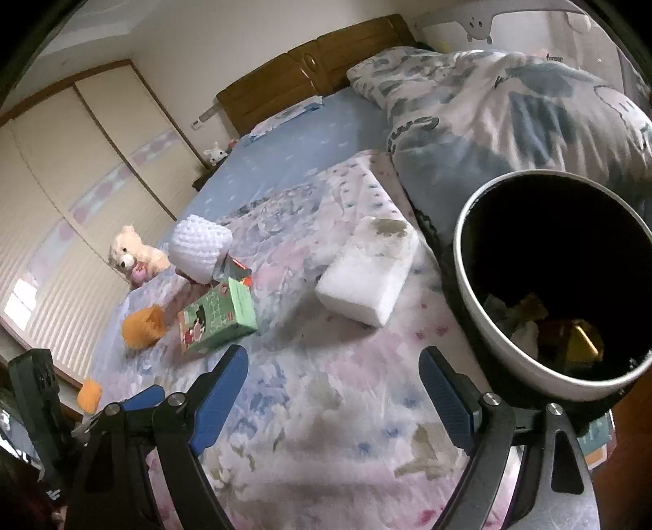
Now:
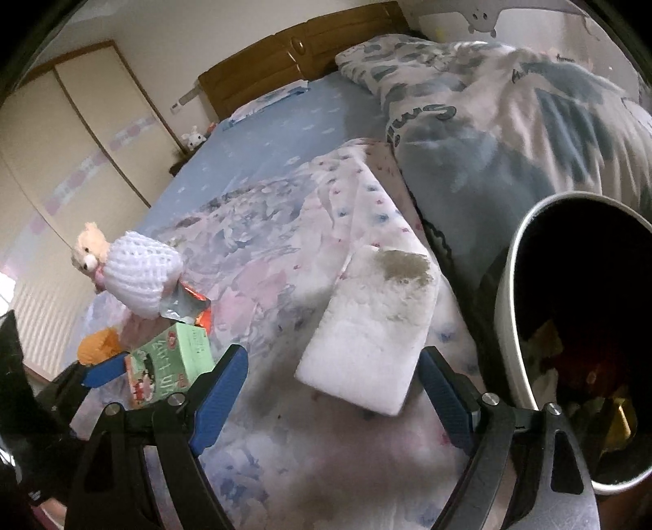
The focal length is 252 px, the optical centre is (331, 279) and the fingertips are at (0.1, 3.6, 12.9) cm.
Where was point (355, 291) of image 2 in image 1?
[357, 241]
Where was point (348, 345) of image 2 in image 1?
[350, 270]
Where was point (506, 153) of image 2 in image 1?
[476, 150]
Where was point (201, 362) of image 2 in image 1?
[246, 307]
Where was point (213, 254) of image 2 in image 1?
[250, 241]
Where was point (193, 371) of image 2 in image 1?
[239, 310]
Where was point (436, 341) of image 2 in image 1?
[412, 276]
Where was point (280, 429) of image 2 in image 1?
[302, 343]
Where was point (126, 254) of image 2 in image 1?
[191, 229]
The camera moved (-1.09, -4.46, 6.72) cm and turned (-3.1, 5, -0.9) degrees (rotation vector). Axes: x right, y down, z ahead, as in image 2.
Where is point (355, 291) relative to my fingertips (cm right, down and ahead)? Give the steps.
In image 1: (357, 241)
Lens distortion: small
With the camera's turn undone = (357, 241) rotated by (3.1, -5, 0.9) degrees = (336, 227)
Parallax in y = 227 − 291 = -64 px
Pixels from centre = 227 − 279 = -52 px
Depth = (focal length × move down − pixels from centre × move ahead) / parallax = (252 × (-4.46) − (-52) × 6.72) / (-64) = (-1123.92 − (-349.44)) / (-64) = -774.48 / (-64) = 12.1 cm
Right of the camera = (x − centre x) × depth / focal length = (355 − 331) × 12.1 / 252 = 1.2 cm
Down from the camera = (y − centre y) × depth / focal length = (291 − 279) × 12.1 / 252 = 0.6 cm
From the fingertips = (right, down, depth) − fingertips = (1.2, 0.6, 12.1) − (0.1, 3.6, 12.9) = (1.1, -3.0, -0.8) cm
Is that point where the fingertips would close? no
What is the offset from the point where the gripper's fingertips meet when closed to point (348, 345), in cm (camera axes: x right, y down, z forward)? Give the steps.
In image 1: (350, 270)
Lens distortion: small
With the camera's turn undone = (350, 270) rotated by (3.1, -5, 0.9) degrees = (328, 256)
Parallax in y = 256 − 345 = -89 px
Pixels from centre = 256 − 279 = -23 px
Depth = (focal length × move down − pixels from centre × move ahead) / parallax = (252 × (-4.46) − (-23) × 6.72) / (-89) = (-1123.92 − (-154.56)) / (-89) = -969.36 / (-89) = 10.9 cm
Right of the camera = (x − centre x) × depth / focal length = (348 − 331) × 10.9 / 252 = 0.7 cm
Down from the camera = (y − centre y) × depth / focal length = (345 − 279) × 10.9 / 252 = 2.9 cm
From the fingertips = (right, down, depth) − fingertips = (0.7, 2.9, 10.9) − (0.1, 3.6, 12.9) = (0.6, -0.7, -2.0) cm
Is that point where the fingertips would close? maybe
